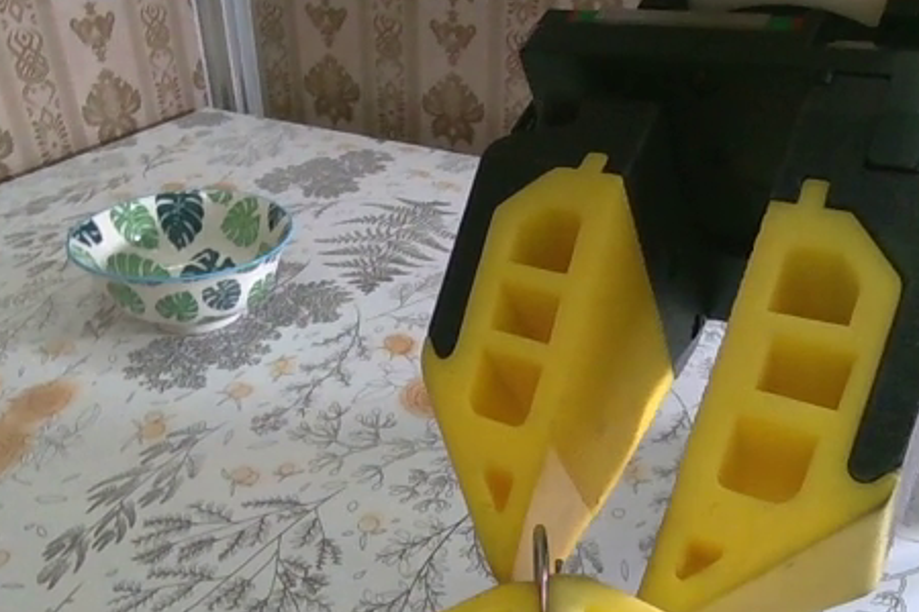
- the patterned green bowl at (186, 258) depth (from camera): 50.8 cm.
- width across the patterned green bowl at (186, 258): 9.8 cm.
